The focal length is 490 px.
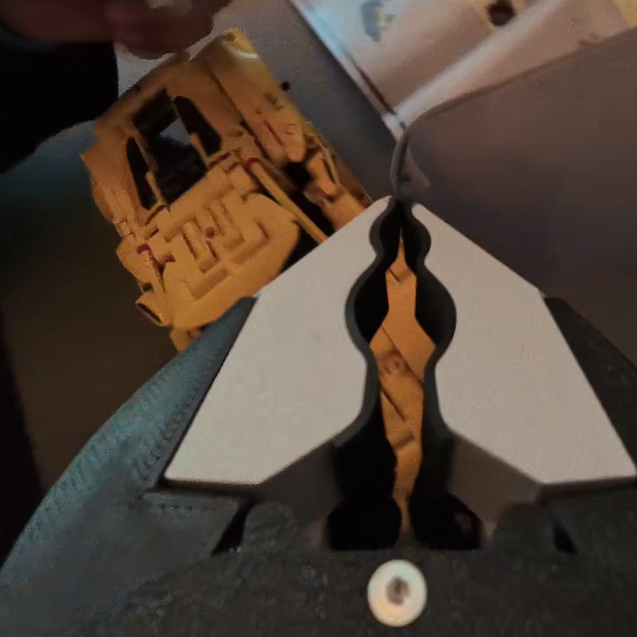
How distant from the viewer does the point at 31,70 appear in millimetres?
281

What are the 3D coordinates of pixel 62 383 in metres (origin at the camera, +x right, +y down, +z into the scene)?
(-0.150, 0.034, 0.341)

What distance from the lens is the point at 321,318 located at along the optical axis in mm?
93

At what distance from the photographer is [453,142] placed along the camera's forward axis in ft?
0.421

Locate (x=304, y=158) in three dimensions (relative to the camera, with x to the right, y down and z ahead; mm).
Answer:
(-5, -79, 230)

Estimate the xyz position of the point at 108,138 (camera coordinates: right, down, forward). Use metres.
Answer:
(-0.109, -0.101, 0.279)

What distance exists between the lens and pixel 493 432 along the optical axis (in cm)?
6.9

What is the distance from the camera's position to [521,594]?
50 millimetres

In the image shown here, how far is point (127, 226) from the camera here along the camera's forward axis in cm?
26.8

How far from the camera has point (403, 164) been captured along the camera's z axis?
0.138 metres

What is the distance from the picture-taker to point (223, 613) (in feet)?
0.180

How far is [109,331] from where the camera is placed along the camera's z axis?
1.080ft
